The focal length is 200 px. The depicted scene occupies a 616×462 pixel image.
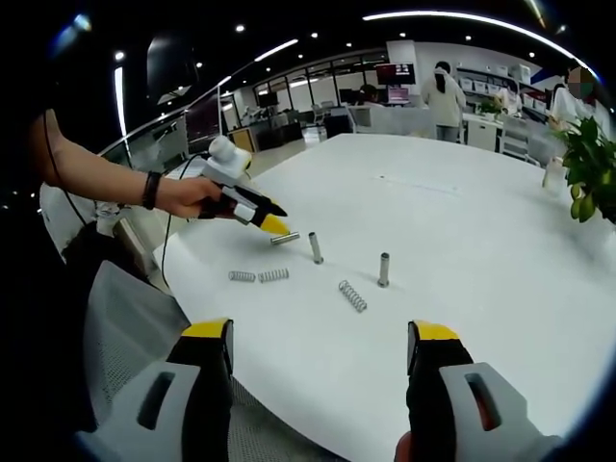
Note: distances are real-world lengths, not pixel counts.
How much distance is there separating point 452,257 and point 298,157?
77.9cm

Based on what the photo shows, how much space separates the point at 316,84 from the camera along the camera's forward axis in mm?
4808

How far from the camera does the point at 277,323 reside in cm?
26.0

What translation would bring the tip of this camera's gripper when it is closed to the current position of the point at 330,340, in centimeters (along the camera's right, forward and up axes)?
(1.4, 10.3, -6.8)

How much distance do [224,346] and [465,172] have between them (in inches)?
28.92

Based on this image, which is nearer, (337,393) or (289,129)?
(337,393)

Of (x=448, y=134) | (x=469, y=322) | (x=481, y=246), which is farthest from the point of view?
(x=448, y=134)

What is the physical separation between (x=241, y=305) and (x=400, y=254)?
272 mm

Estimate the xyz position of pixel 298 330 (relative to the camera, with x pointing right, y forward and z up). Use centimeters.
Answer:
(-2.3, 24.7, -12.5)

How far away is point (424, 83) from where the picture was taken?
1.68 meters

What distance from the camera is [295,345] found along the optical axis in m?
0.23

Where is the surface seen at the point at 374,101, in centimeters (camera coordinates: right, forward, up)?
(67.9, 192.3, 154.9)

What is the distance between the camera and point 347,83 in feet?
15.22

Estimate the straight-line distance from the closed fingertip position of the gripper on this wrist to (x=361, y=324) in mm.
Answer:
135

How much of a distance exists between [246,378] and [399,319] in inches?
8.23

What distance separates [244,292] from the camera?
0.32 m

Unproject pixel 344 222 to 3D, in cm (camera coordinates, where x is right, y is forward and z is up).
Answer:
(5.7, 41.6, 2.6)

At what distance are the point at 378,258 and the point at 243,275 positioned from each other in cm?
23.6

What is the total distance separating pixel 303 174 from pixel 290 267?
43.1cm

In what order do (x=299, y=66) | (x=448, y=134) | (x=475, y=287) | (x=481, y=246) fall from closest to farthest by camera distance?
(x=475, y=287) < (x=481, y=246) < (x=448, y=134) < (x=299, y=66)

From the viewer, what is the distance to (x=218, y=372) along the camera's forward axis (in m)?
0.06

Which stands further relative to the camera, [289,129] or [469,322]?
[289,129]

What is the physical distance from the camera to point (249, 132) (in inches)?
175.75

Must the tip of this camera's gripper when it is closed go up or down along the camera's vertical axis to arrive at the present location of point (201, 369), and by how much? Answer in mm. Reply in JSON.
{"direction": "up", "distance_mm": 16}

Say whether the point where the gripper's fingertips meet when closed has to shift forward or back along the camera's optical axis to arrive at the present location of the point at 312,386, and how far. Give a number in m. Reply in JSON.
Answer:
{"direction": "forward", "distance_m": 0.058}

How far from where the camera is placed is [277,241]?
0.39 meters

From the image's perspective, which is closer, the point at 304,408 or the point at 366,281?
the point at 304,408
